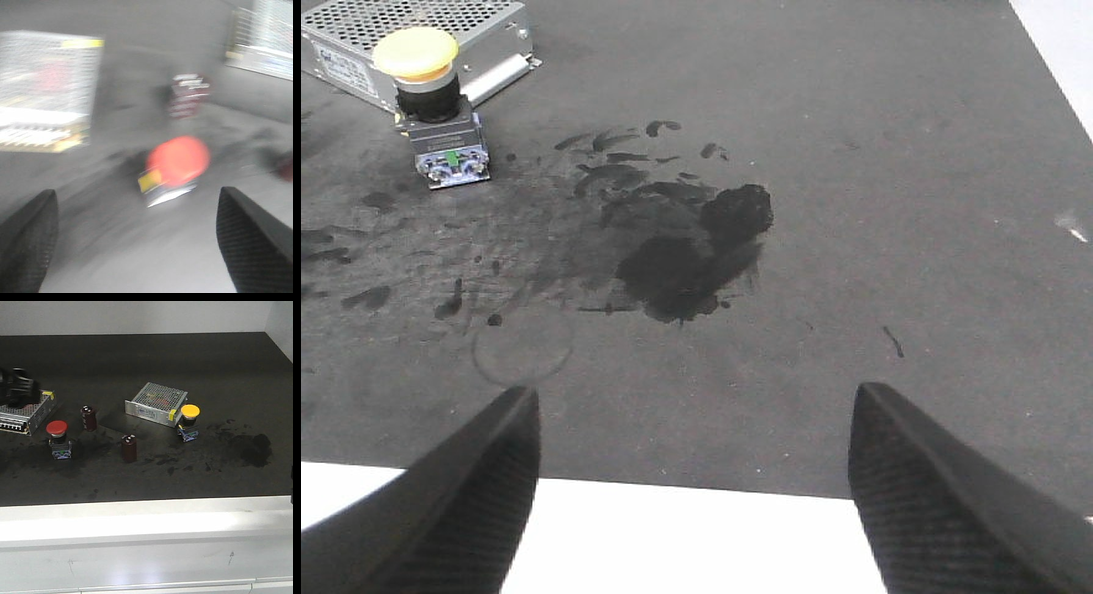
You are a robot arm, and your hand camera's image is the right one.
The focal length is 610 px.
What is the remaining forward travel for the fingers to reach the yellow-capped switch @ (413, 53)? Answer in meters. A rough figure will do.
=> 0.21 meters.
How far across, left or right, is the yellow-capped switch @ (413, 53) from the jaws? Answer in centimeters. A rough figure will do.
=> Left by 13 centimeters.
